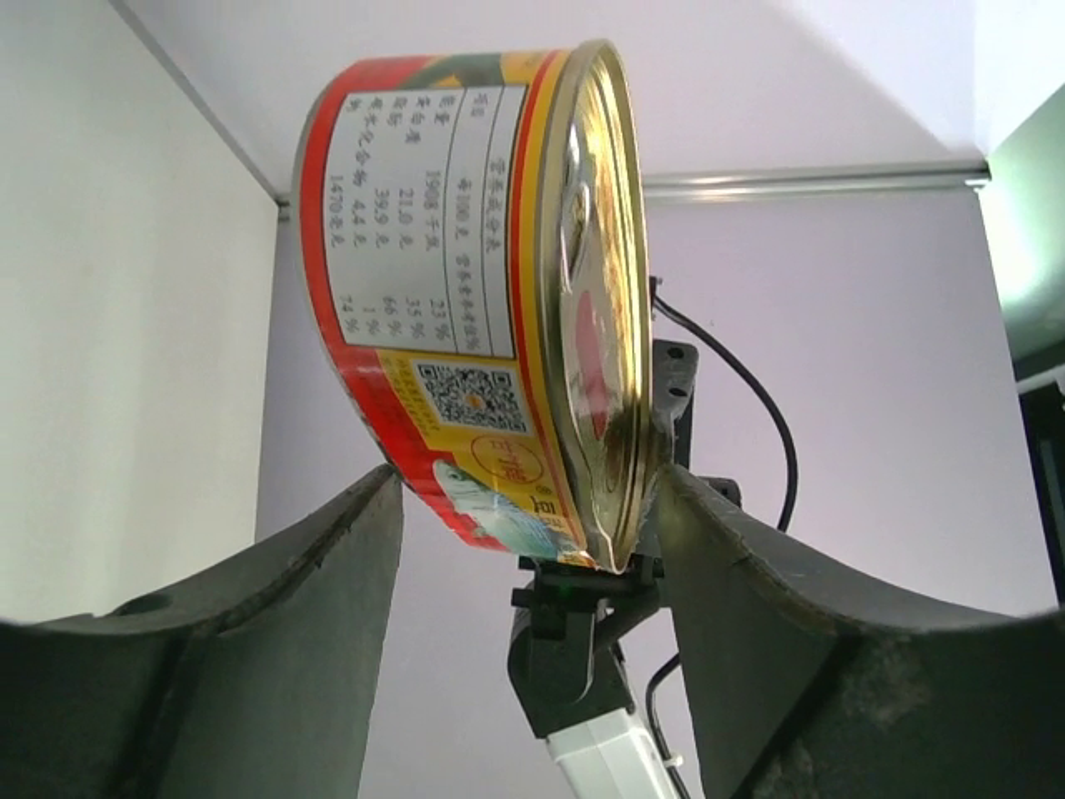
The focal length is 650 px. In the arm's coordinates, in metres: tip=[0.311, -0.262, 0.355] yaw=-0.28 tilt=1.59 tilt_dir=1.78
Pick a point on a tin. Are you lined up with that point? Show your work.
Tin: at (468, 203)
Where the gripper would land if lowered vertically: (487, 483)
Offset right in the picture ≈ -0.065 m
Offset up in the picture ≈ -0.029 m (measured in the arm's xy plane; from this camera angle, the point appears above the landing spot)
Picture right, in the arm's axes = (cos(yaw), sin(yaw)) = (cos(-0.28), sin(-0.28)) = (0.961, -0.276)
Picture up, in the arm's axes = (-sin(yaw), cos(yaw)) = (0.276, 0.961)
Move = offset right * picture right + offset up * picture up = -0.065 * (0.961, -0.276) + (-0.029) * (0.276, 0.961) = (-0.070, -0.010) m
New position = tip + move = (0.311, -0.262) + (-0.070, -0.010) = (0.241, -0.272) m
Distance to move = sqrt((-0.070)^2 + (-0.010)^2) = 0.071 m
Lined up (within 0.02 m)? 0.071 >= 0.02, so no
